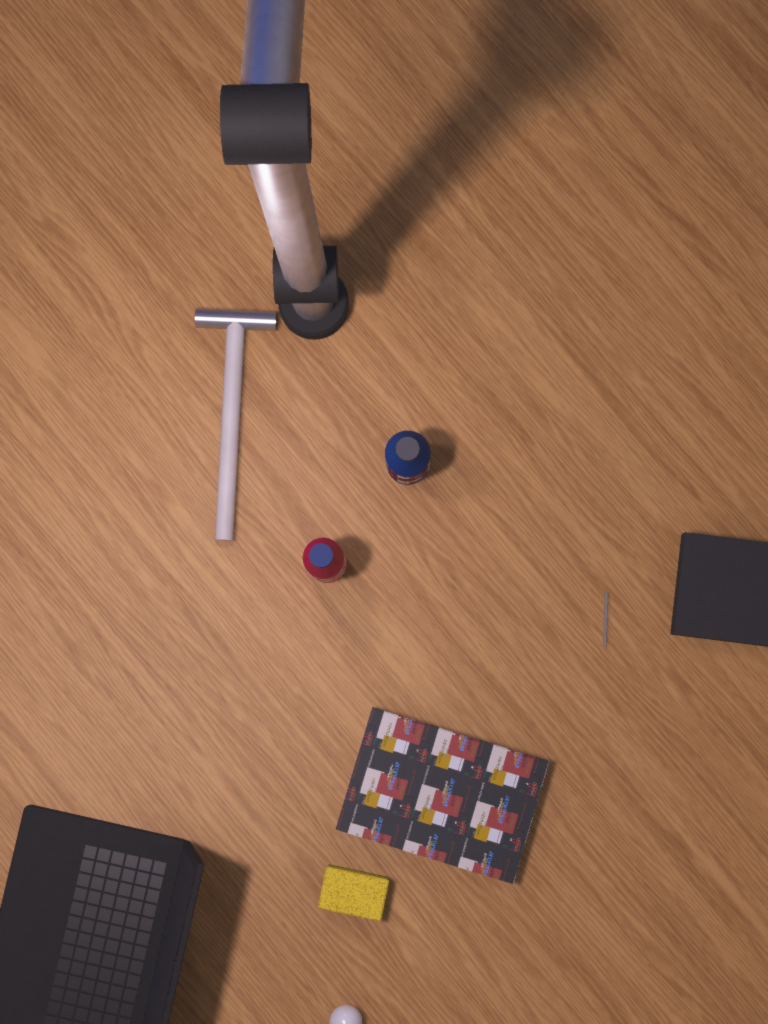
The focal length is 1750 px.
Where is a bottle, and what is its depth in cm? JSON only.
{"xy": [324, 560], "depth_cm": 221.2}
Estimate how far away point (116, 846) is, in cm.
234.0
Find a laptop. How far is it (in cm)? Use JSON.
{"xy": [94, 921], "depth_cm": 233.0}
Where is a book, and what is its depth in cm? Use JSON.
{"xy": [442, 795], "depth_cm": 231.8}
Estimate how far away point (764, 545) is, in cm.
233.8
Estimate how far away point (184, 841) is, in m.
2.331
